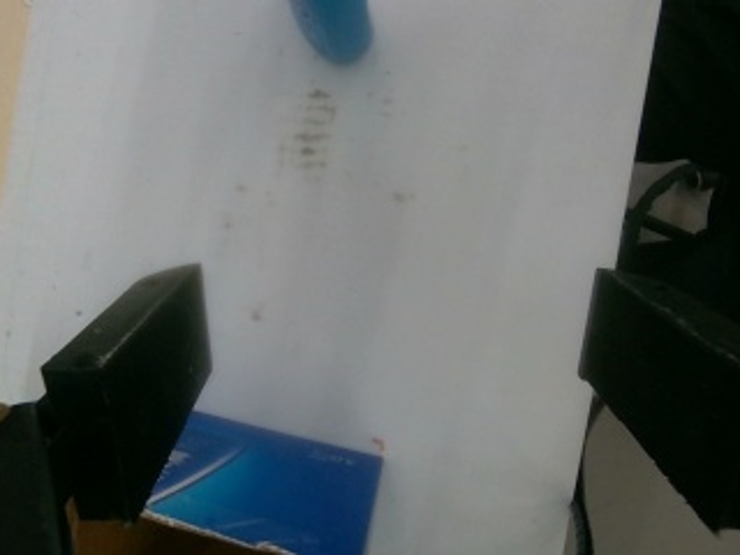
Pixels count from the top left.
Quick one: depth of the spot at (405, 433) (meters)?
About 0.382 m.
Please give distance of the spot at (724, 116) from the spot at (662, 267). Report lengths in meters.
I get 0.161 m.
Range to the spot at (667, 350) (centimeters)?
The camera is 8.0 cm from the spot at (667, 350).
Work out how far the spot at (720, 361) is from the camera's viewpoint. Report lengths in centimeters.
Roughly 7.0 cm.
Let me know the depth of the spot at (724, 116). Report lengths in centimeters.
About 50.1 cm from the camera.
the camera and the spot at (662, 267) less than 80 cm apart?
yes
